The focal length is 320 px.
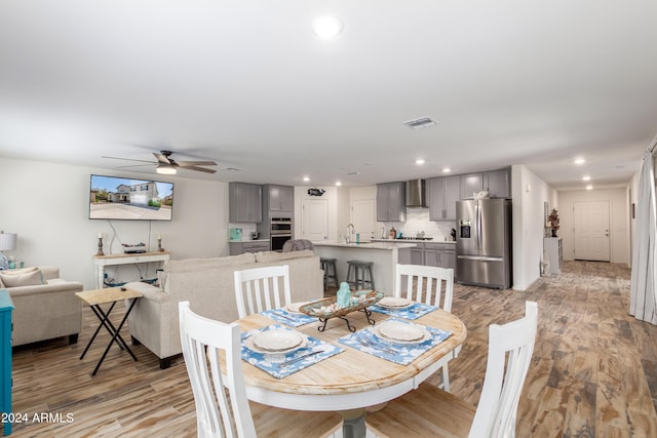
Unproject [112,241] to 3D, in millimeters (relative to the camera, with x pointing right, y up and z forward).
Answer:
(-4102, -429, 6000)

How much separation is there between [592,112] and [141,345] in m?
5.13

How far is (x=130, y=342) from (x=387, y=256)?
380 cm

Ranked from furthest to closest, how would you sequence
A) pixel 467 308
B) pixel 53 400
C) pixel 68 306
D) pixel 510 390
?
pixel 467 308 > pixel 68 306 > pixel 53 400 > pixel 510 390

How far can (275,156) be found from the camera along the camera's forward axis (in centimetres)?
490

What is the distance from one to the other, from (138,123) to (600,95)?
4.26 metres

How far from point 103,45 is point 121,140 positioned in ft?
7.62

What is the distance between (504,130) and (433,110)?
1.24m

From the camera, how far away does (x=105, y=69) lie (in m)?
2.15

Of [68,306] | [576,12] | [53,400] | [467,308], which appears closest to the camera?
[576,12]

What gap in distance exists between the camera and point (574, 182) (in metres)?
8.23

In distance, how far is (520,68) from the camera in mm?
2145

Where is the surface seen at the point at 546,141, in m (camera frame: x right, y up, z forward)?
(2.80, 1.00, 4.05)

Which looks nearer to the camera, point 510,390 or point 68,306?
point 510,390

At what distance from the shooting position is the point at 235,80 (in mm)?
2344

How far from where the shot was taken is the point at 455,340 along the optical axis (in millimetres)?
1471

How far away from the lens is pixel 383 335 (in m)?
1.48

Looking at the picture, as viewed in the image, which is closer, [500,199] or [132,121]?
[132,121]

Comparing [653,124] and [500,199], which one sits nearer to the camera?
[653,124]

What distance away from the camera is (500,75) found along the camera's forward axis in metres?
2.25

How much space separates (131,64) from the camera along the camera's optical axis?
2.09m

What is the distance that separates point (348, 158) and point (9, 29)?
400cm

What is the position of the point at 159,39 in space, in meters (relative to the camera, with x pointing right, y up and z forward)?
(-0.97, 1.03, 1.81)
